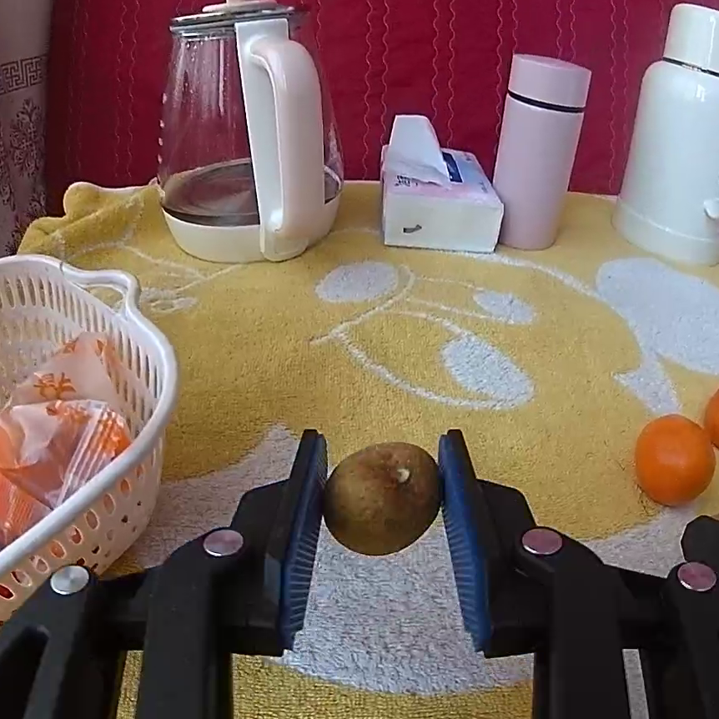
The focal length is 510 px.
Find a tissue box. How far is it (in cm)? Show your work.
Position in the image: (460, 209)
Endpoints: (382, 179), (492, 187)
Apparent size = √((492 - 382)² + (187 - 179)²) = 110 px
True size ≈ 9.1 cm
Depth = focal length · true size / apparent size = 510 · 9.1 / 110 = 42.2 cm
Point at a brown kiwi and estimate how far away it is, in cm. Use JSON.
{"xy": [381, 495], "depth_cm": 10.0}
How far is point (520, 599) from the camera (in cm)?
6.8
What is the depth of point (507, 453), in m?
0.229
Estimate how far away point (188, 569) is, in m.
0.069
